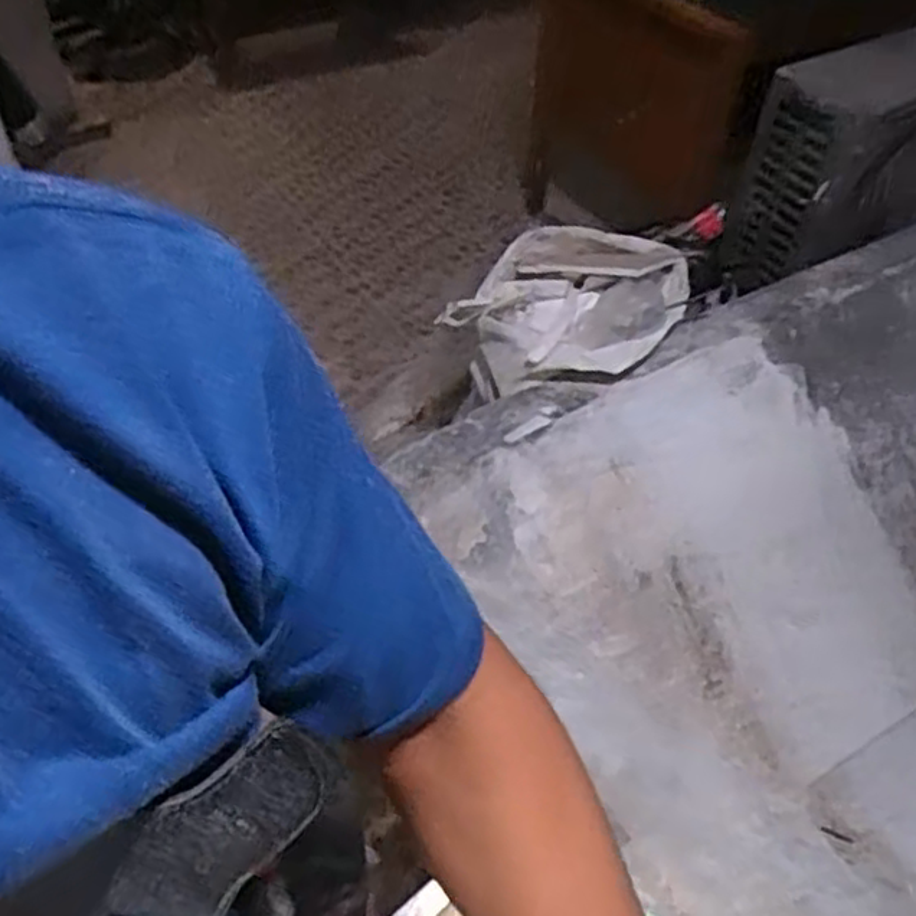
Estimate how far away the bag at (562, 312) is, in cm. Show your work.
Opposite edges: (434, 324), (689, 275)
Actual size ≈ 43.1 cm
Apparent size = sqrt((689 - 434)^2 + (324 - 275)^2) = 260 px
Focal length ≈ 890 px
Depth = focal length * actual size / apparent size = 890 * 43.1 / 260 = 147.5 cm
